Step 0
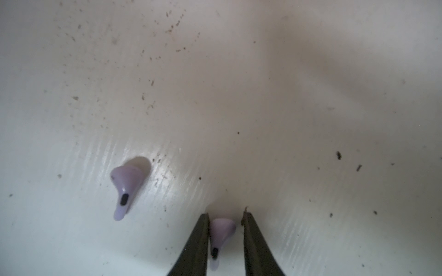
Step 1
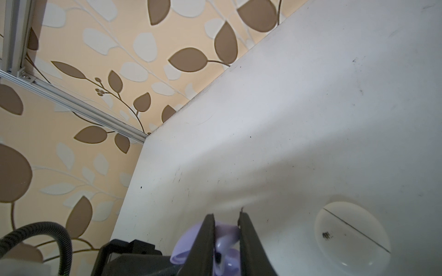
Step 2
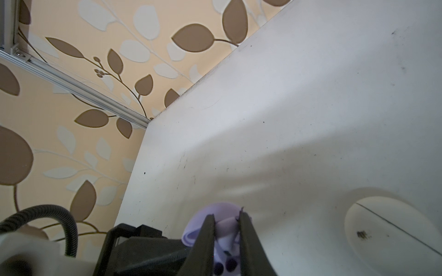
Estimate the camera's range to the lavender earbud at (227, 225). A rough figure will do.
9 cm.
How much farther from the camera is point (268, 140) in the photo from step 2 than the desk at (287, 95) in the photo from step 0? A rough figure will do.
13 cm.
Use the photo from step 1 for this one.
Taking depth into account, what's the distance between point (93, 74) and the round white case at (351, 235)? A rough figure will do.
70 cm.
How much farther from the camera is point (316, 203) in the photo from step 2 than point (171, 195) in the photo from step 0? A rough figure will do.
6 cm.
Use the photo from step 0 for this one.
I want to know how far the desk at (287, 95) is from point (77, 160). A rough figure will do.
13 cm.
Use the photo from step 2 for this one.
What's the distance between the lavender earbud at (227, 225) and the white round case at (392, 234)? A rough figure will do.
11 cm.
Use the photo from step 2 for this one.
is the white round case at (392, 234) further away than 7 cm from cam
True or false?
True.
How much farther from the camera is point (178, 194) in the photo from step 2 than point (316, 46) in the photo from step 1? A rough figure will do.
5 cm.
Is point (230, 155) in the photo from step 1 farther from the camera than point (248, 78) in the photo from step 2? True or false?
False.
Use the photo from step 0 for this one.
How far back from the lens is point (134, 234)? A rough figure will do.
9 cm.
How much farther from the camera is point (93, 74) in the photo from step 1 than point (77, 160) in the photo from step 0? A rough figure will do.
41 cm.
